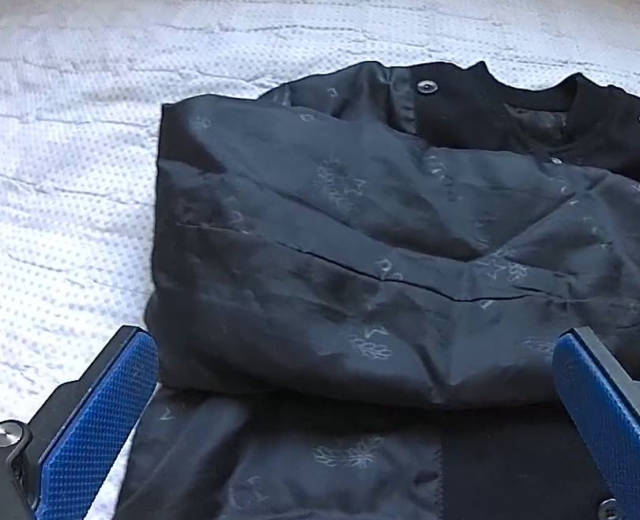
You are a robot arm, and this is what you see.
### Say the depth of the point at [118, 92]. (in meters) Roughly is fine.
0.39 m

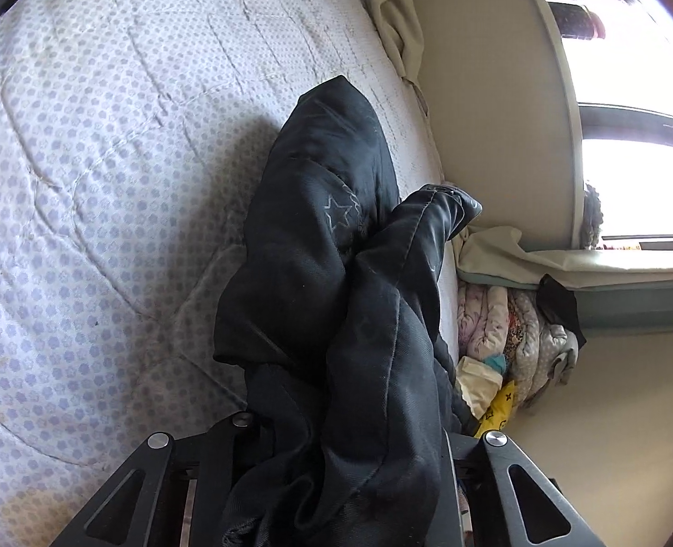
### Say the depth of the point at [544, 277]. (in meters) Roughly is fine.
0.81 m

